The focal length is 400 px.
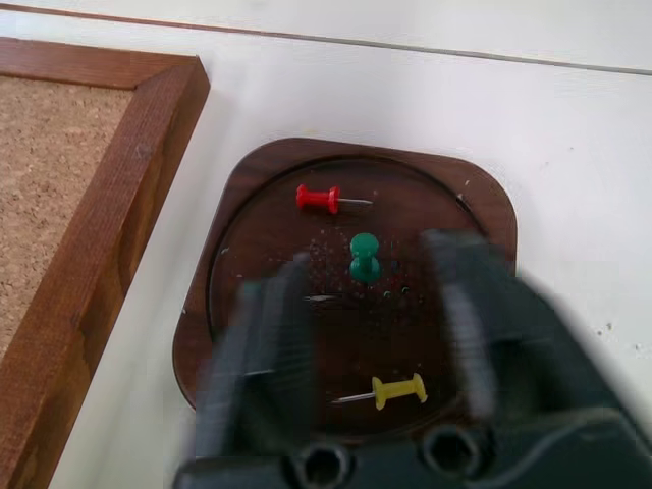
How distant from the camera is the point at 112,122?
16.0 cm

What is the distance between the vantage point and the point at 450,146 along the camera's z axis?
16.1 cm

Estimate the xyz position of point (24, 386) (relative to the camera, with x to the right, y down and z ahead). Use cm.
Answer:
(-8.8, 4.2, 11.7)

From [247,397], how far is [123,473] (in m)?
0.09

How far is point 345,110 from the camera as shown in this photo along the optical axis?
0.17 meters

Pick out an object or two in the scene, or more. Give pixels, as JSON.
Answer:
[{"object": "dark brown tray", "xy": [256, 179]}]

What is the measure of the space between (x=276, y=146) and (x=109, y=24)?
0.442 ft

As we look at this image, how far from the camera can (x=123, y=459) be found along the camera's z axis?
0.12m

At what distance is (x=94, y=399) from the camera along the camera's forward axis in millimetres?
131

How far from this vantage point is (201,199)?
0.16 meters

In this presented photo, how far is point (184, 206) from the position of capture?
0.16 meters

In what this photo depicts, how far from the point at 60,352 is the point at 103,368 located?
0.02 meters

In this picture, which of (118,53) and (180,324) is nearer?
(180,324)

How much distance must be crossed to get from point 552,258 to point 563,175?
0.115 feet

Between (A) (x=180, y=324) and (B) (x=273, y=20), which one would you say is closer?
(A) (x=180, y=324)

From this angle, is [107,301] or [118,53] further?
[118,53]

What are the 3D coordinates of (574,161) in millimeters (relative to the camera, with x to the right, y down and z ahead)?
(96, -32, 150)

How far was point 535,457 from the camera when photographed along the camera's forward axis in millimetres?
56
